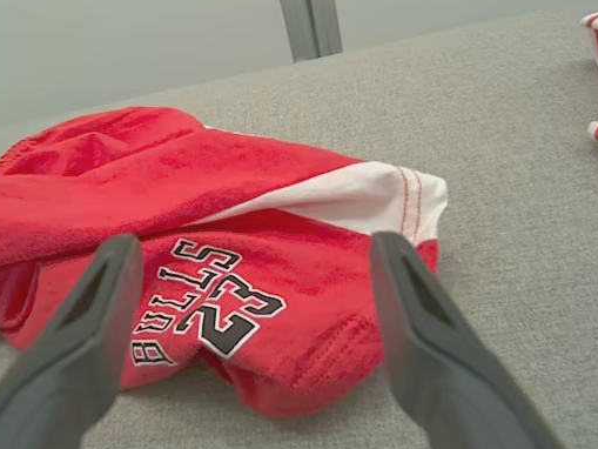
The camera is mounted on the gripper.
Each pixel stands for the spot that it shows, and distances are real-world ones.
d(the spot at (348, 339), the spot at (577, 367)): 0.082 meters
camera range to the spot at (66, 343): 0.078 meters
the spot at (577, 367) camera range: 0.215 meters
depth order the spot at (94, 408) vs the spot at (348, 339) - farther: the spot at (348, 339)
the spot at (476, 89) distance from lens: 0.374 meters
camera proximity the spot at (349, 180) vs the spot at (283, 377): the spot at (283, 377)
Distance (the spot at (283, 377), the spot at (94, 408)): 0.114 meters
